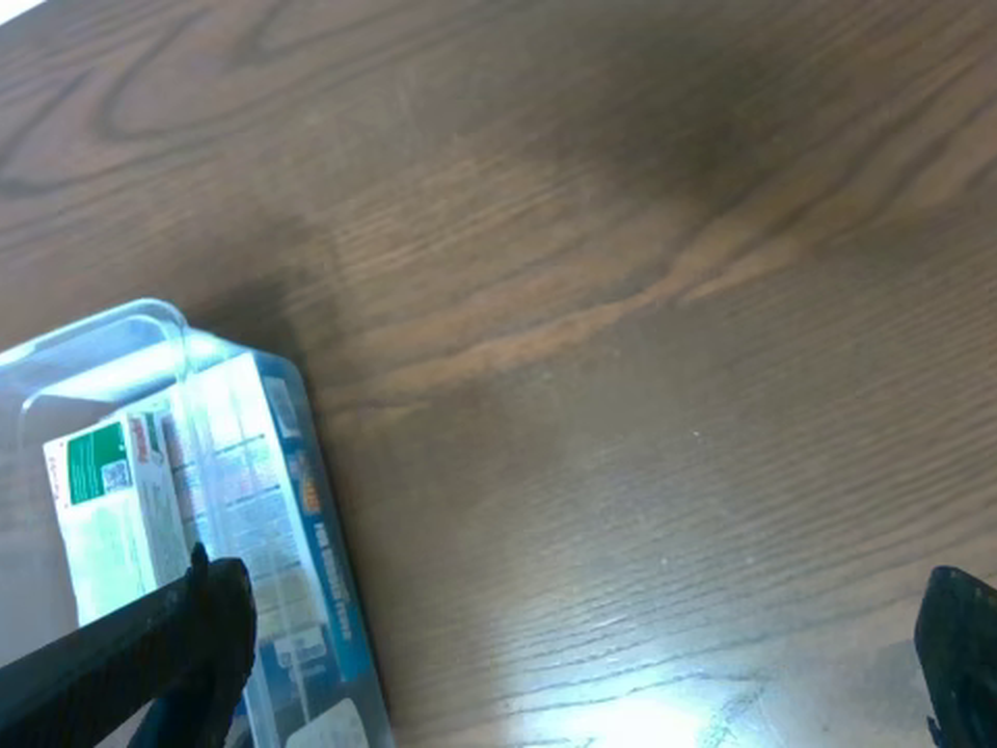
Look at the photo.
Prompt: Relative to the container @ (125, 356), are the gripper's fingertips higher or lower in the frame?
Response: lower

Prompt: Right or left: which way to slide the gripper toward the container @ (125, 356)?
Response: left

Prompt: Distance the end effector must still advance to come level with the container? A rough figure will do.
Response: 21 cm

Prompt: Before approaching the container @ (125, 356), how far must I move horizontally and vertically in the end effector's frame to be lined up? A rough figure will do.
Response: 22 cm to the left, 5 cm down

